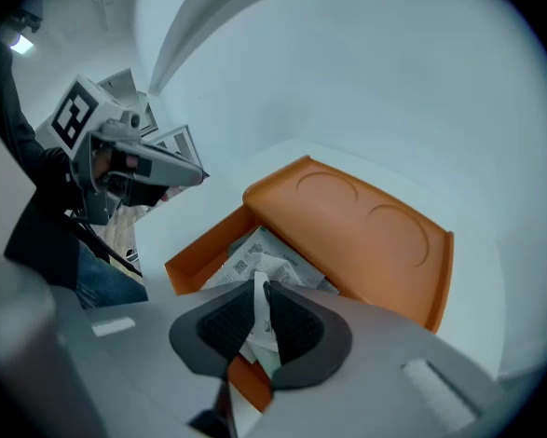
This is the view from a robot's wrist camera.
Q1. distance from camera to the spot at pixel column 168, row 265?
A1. Approximately 13.7 centimetres

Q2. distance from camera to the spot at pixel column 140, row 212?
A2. Approximately 153.9 centimetres

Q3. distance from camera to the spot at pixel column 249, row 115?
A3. Approximately 60.3 centimetres

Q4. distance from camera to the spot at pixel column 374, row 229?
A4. Approximately 13.5 centimetres

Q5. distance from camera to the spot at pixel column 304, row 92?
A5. Approximately 37.0 centimetres

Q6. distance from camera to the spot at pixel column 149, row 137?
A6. Approximately 136.0 centimetres

